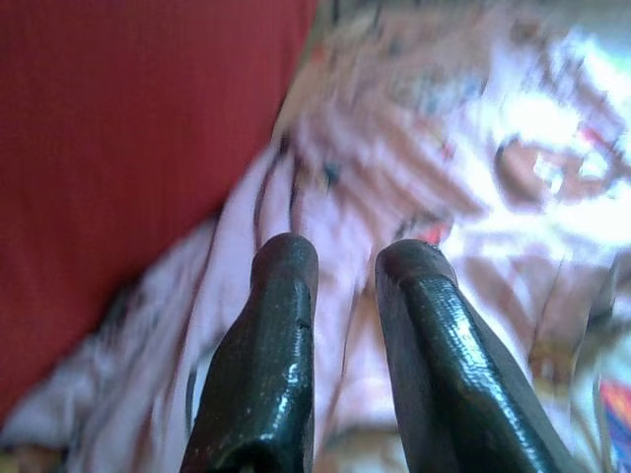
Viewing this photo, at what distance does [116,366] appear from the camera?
366 millimetres

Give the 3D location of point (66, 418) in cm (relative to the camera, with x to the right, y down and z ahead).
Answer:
(-21.1, 15.0, 33.0)

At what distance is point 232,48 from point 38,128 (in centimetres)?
21.7

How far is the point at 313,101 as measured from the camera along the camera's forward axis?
80.2cm

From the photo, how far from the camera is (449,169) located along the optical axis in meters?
0.632

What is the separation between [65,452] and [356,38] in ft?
3.303

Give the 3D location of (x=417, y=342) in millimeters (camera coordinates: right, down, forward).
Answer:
(16, 17, 65)

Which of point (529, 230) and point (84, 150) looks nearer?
point (84, 150)

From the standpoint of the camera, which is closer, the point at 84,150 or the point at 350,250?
the point at 84,150

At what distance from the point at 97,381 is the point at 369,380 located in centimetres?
24.4

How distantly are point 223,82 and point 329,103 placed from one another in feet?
1.405

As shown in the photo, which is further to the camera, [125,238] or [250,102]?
[250,102]

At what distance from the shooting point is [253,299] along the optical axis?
0.242 feet

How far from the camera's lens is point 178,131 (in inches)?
13.93

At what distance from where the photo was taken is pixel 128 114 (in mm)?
279

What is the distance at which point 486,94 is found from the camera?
81.2 cm

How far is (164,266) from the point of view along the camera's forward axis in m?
0.456

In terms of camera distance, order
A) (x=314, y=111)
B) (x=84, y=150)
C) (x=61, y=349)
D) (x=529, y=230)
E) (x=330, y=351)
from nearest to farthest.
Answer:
(x=84, y=150) → (x=61, y=349) → (x=330, y=351) → (x=529, y=230) → (x=314, y=111)

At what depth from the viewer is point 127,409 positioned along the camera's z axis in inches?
13.72

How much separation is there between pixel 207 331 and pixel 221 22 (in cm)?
28.6

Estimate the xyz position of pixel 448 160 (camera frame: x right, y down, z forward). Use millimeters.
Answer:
(213, -129, 661)

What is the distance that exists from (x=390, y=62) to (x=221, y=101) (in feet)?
2.055

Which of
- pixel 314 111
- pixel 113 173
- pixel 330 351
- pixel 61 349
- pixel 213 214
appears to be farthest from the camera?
pixel 314 111
